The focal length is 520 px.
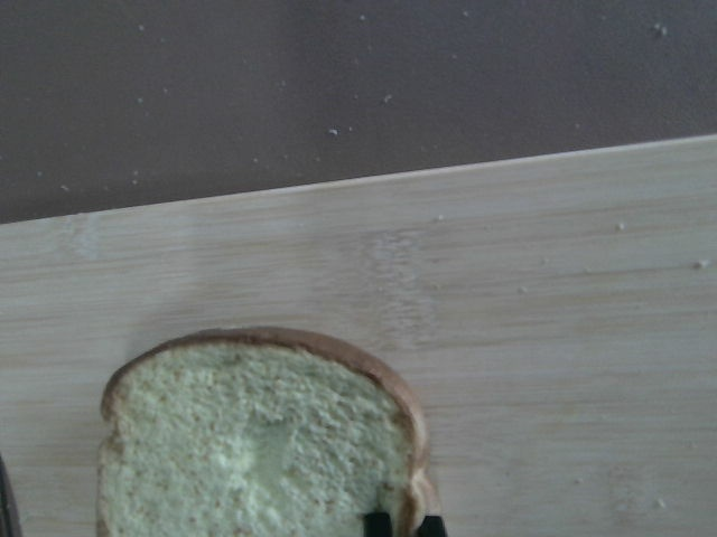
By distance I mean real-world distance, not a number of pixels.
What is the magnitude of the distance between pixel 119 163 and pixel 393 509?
0.157 meters

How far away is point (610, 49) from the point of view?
0.161 m

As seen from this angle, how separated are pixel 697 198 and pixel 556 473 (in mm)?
92

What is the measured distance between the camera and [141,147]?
19.5 centimetres

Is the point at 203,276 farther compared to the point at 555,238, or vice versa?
the point at 203,276

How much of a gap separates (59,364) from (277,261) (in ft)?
0.305

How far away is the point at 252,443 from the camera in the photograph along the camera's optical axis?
15.4 cm

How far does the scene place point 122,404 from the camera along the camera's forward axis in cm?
16.1

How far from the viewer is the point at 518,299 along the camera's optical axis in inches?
6.21

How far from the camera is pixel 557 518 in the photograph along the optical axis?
0.162m

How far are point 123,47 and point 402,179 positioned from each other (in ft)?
0.393

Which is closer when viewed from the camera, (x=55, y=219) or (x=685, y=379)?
(x=685, y=379)

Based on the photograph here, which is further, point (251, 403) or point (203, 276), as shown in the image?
point (203, 276)

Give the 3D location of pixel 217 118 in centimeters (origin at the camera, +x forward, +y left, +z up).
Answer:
(18.8, 5.2, 5.4)

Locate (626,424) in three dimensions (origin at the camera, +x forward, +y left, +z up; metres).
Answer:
(0.155, -0.080, -0.047)

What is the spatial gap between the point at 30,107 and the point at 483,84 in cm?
17.4

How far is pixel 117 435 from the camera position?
0.161 m

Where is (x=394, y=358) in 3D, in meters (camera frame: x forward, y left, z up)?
(0.167, -0.011, -0.030)

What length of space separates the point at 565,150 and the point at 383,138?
0.194ft

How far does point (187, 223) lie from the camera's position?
0.177m

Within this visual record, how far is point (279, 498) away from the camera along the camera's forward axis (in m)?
0.152
